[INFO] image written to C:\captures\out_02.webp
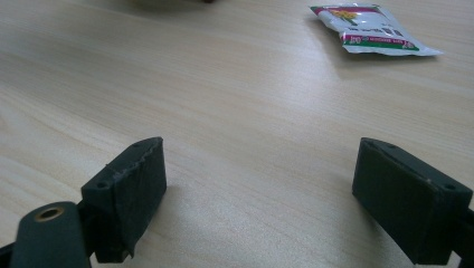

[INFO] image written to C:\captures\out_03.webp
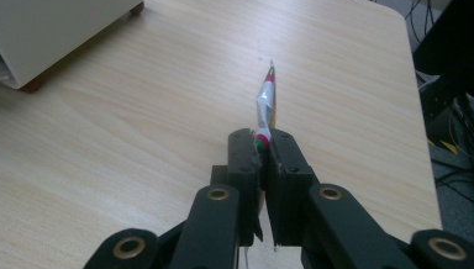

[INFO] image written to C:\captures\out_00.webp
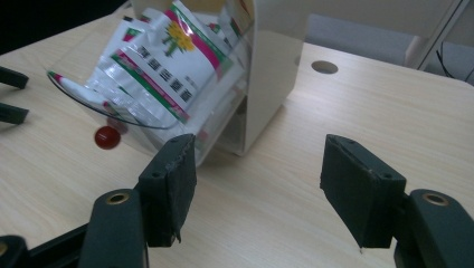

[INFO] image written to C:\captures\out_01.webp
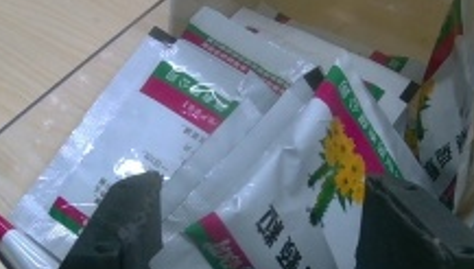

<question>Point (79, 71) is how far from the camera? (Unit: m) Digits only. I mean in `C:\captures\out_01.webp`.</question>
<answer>0.147</answer>
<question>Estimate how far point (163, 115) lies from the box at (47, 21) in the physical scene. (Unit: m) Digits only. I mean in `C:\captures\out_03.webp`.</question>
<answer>0.086</answer>
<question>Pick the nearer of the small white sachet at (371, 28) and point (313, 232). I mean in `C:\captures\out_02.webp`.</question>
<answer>point (313, 232)</answer>
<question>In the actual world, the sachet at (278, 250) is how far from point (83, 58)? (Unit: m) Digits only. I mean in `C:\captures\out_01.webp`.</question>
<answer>0.347</answer>
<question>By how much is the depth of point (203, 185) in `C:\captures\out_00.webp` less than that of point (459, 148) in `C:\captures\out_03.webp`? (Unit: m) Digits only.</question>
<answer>0.831</answer>
